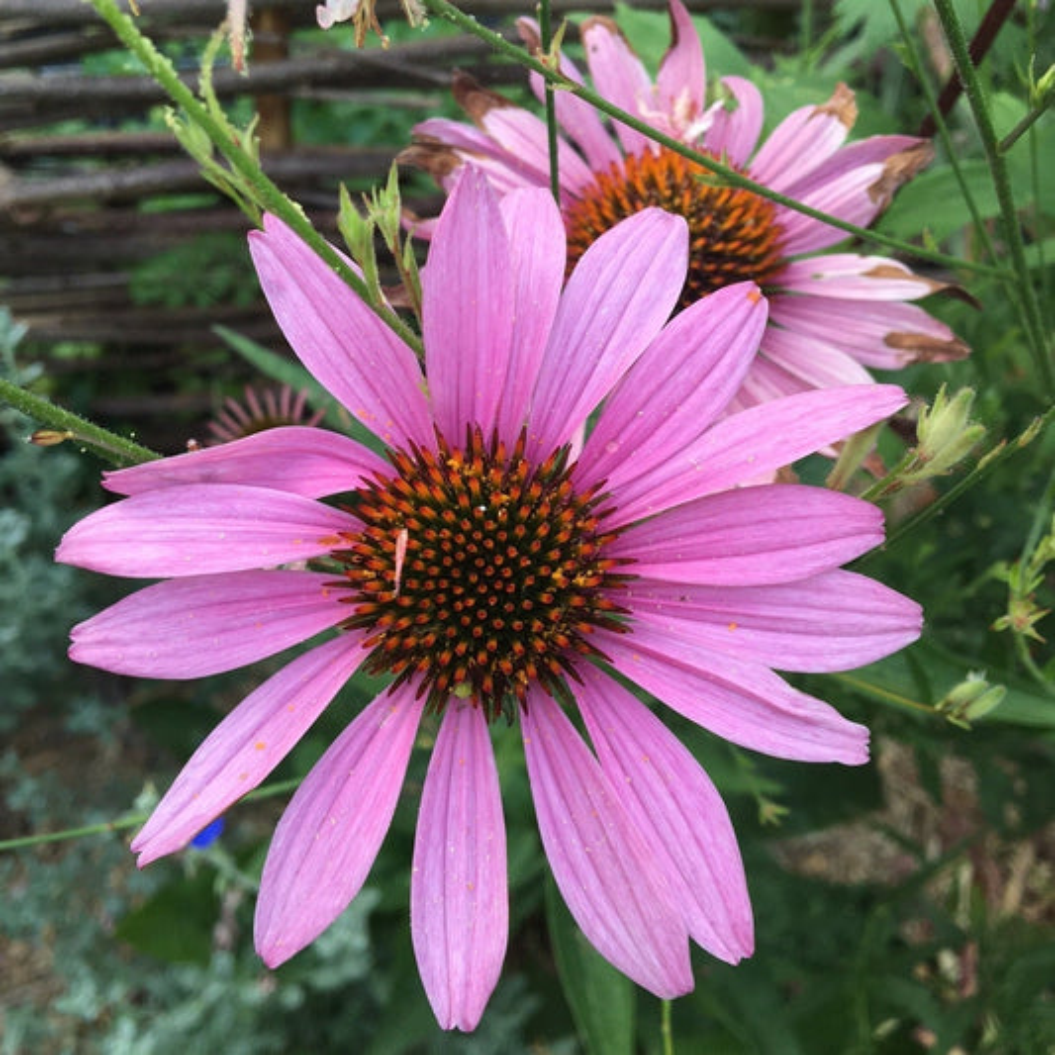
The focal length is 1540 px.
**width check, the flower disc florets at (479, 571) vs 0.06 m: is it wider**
No.

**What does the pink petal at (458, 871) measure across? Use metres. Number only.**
0.010

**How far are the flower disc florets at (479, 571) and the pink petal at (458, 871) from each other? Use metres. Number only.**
0.039

